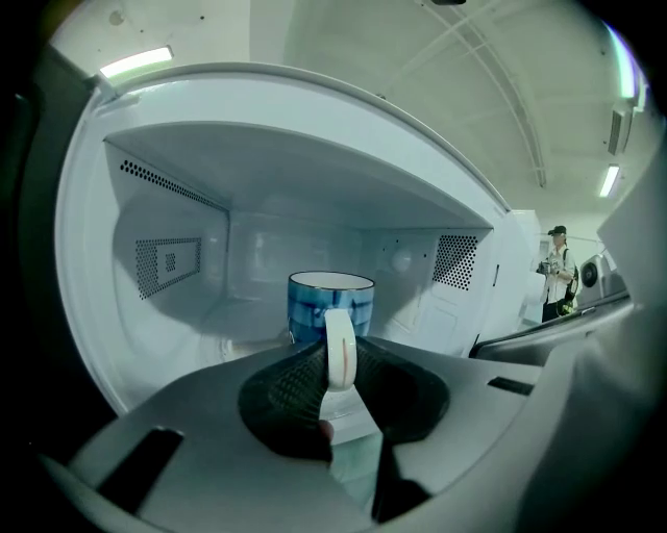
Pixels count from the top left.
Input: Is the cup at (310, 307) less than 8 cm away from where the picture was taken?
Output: no
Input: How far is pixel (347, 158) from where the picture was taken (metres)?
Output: Somewhere near 0.067 m.
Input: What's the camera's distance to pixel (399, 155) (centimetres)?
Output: Roughly 6.6 cm from the viewpoint.
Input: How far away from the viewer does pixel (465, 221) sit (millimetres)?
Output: It's 116 mm away.
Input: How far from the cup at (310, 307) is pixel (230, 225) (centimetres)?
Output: About 24.6 cm.
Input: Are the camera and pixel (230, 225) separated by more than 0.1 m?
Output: yes
